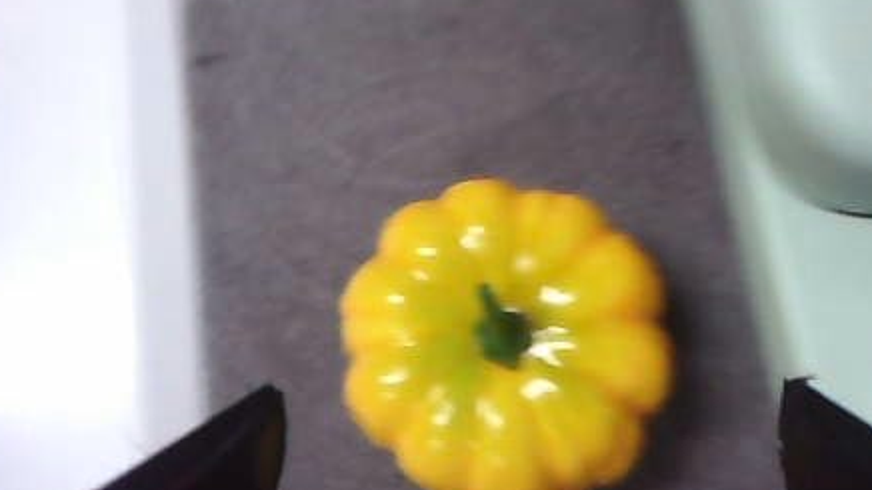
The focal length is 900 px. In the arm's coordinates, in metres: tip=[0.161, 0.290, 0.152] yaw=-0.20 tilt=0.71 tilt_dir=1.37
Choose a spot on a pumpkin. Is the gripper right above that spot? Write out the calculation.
Pumpkin: pixel (507, 347)
Spot straight below the gripper: (530, 452)
Gap right in the picture ≈ -0.006 m
Gap up in the picture ≈ 0.022 m
Picture right, in the arm's axes = (cos(yaw), sin(yaw)) = (cos(-0.20), sin(-0.20)) = (0.980, -0.199)
Picture up, in the arm's axes = (-sin(yaw), cos(yaw)) = (0.199, 0.980)
Move = gap right · picture right + gap up · picture up = -0.006 · (0.980, -0.199) + 0.022 · (0.199, 0.980) = (-0.002, 0.023) m
Target = tip + move = (0.161, 0.290) + (-0.002, 0.023) = (0.159, 0.313) m
Distance to move = √((-0.002)² + 0.023²) = 0.023 m
Lined up (within 0.02 m)? 0.023 ≥ 0.02, so no
